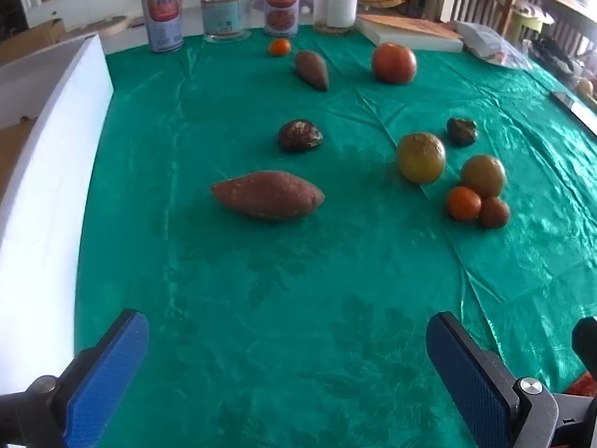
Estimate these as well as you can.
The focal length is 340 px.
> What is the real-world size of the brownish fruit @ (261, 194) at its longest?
0.092 meters
